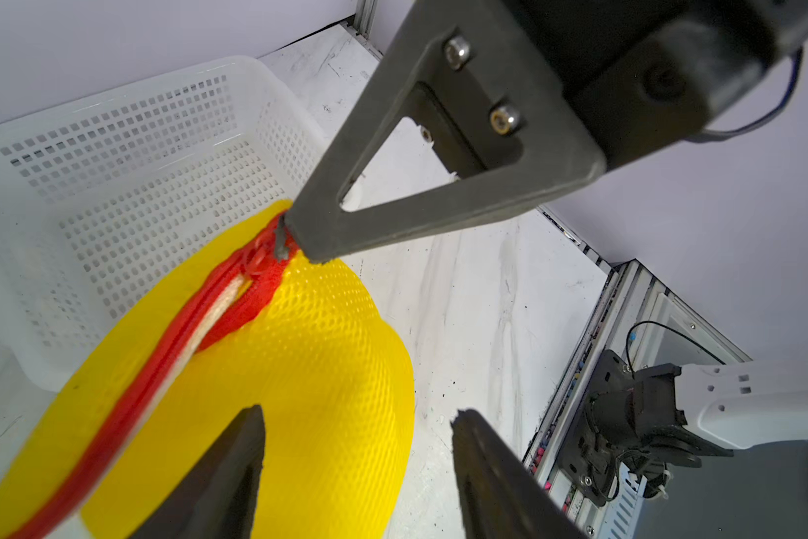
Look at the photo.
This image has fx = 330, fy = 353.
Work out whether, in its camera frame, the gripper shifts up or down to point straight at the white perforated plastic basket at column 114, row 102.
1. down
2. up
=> 2
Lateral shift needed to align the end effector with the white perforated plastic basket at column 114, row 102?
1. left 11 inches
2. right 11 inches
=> 1
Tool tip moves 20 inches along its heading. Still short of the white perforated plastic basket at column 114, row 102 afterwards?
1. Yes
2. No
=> 2
